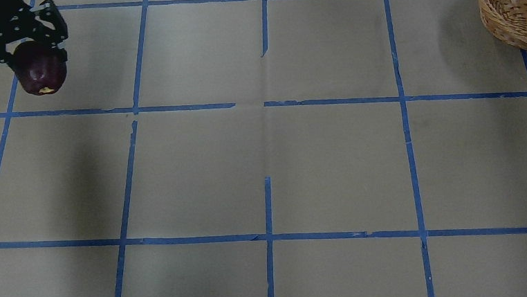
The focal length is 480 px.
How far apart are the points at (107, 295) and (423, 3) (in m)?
0.780
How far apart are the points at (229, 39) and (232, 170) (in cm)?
26.6
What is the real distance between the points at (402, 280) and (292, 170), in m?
0.244
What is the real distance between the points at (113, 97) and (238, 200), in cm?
31.1
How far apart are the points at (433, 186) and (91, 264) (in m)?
0.575
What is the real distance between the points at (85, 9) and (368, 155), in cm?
63.6
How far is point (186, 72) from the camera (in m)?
0.918
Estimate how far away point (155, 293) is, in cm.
76.1
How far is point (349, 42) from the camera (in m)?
0.929
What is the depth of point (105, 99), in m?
0.908
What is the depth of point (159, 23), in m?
0.973
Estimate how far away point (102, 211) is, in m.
0.820
